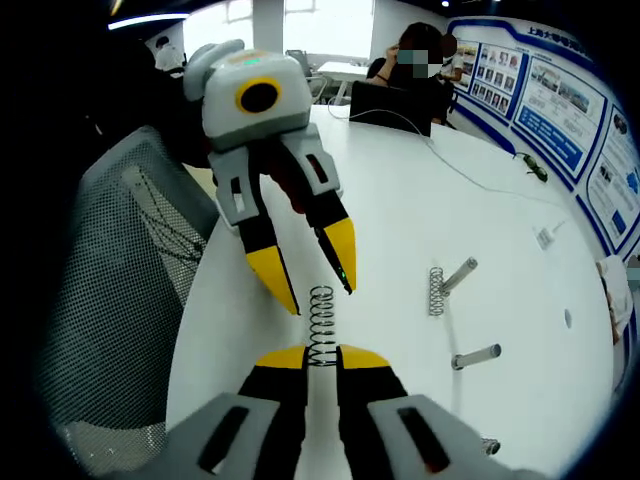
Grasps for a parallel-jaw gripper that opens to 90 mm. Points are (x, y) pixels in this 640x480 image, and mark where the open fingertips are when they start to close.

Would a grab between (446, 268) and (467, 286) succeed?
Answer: Yes

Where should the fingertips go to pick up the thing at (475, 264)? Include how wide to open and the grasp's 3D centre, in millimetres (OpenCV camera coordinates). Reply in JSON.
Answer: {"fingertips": [[444, 266], [469, 290]], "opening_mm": 38, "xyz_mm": [133, 31, 179]}

